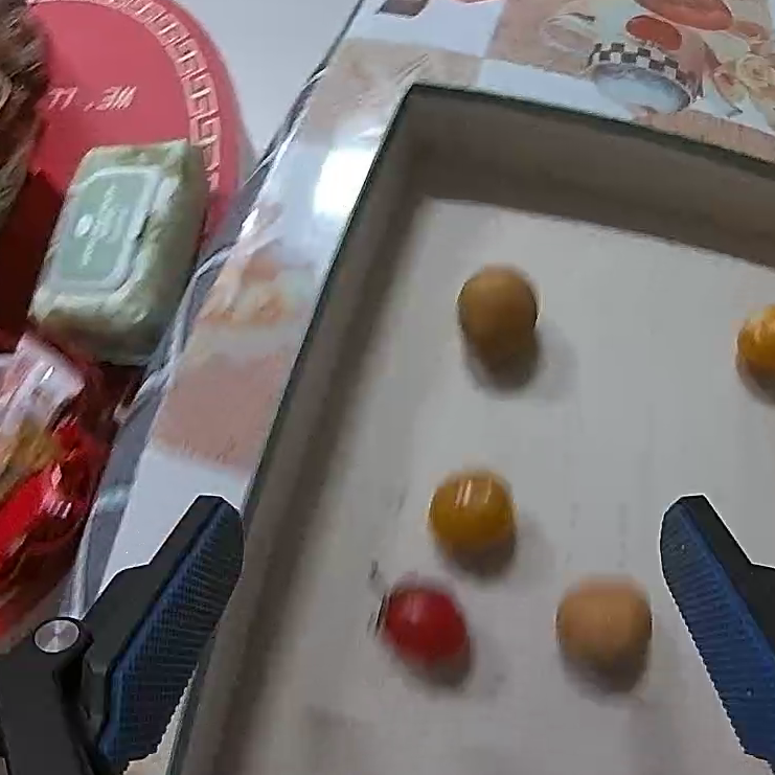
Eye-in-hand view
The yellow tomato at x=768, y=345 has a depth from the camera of 19 centimetres.
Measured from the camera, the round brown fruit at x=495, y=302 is 19 centimetres away.
